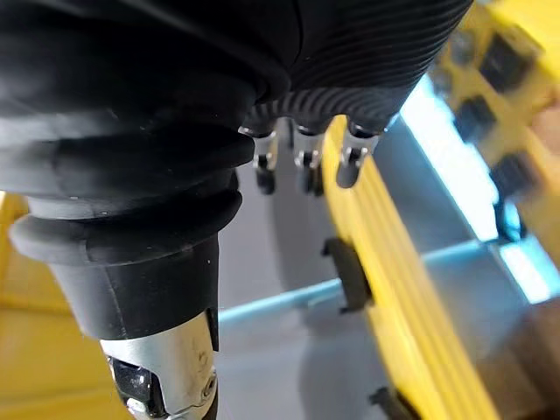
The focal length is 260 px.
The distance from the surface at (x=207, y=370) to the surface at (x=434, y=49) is 12.9 centimeters.
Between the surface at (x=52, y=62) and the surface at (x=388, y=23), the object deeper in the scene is the surface at (x=388, y=23).
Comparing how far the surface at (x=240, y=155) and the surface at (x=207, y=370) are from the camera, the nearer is the surface at (x=240, y=155).
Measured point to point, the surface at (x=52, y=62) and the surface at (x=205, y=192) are 3.7 centimeters apart.
